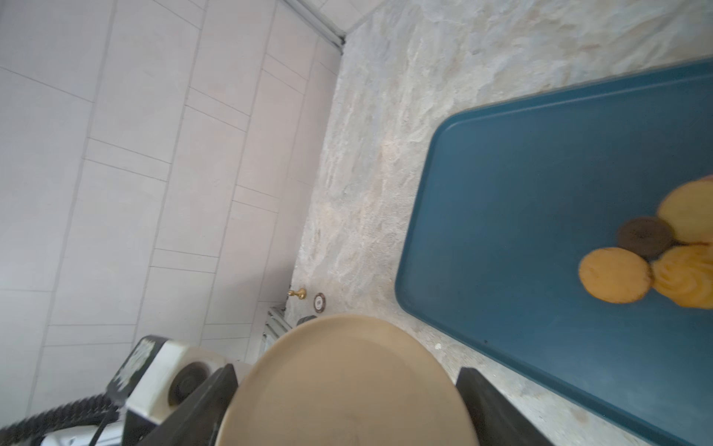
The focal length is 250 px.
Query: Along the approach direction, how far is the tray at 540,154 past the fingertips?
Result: Around 0.218 m to go.
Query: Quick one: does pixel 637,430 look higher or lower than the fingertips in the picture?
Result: In the picture, pixel 637,430 appears lower than the fingertips.
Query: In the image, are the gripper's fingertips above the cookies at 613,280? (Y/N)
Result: N.
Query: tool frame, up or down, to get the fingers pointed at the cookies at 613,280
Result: The gripper should go down.
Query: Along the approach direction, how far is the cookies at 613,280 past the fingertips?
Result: Around 0.110 m to go.
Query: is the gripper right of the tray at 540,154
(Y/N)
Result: N.
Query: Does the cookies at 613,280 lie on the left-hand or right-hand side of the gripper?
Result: Right, judging by the image.
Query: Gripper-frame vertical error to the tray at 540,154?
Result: It's 0.041 m up in the gripper's frame.
